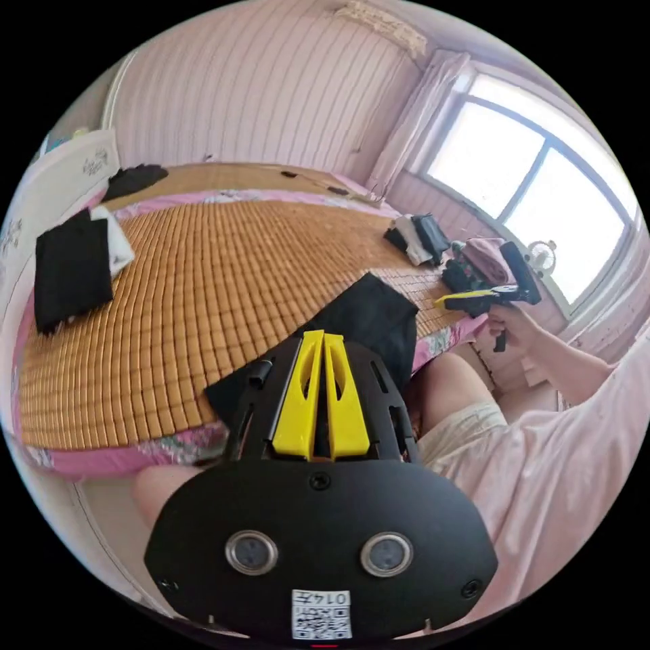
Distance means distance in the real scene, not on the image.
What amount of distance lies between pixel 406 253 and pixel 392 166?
5.689ft

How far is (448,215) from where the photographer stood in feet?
5.046

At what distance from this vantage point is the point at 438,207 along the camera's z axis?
159.7 centimetres

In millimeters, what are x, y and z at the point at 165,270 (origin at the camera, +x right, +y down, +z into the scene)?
(-447, -168, 395)

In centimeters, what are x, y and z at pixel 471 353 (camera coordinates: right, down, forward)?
(154.7, 24.1, 169.1)

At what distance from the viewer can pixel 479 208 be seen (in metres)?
1.292

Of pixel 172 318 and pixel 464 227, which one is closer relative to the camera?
pixel 172 318

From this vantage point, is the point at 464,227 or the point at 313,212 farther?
the point at 464,227

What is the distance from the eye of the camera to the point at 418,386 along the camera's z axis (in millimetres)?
573

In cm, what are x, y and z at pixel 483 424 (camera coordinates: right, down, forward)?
(31.2, 18.5, 27.5)

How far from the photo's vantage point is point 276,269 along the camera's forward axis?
20.82 inches

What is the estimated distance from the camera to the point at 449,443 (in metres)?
0.278

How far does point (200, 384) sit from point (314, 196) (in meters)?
1.233

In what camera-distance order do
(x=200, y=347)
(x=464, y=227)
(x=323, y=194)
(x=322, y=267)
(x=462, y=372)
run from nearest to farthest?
(x=200, y=347) < (x=462, y=372) < (x=322, y=267) < (x=323, y=194) < (x=464, y=227)

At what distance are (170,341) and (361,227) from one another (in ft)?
3.285

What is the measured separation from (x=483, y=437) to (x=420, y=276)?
0.750 metres

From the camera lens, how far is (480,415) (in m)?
0.298

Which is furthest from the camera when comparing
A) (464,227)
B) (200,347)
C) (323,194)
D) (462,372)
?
(464,227)

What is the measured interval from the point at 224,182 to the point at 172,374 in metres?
1.239

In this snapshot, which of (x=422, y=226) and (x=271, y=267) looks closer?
(x=271, y=267)

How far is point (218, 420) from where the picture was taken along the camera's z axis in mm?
271

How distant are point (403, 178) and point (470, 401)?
2.571 meters

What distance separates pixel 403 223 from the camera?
2.837 ft
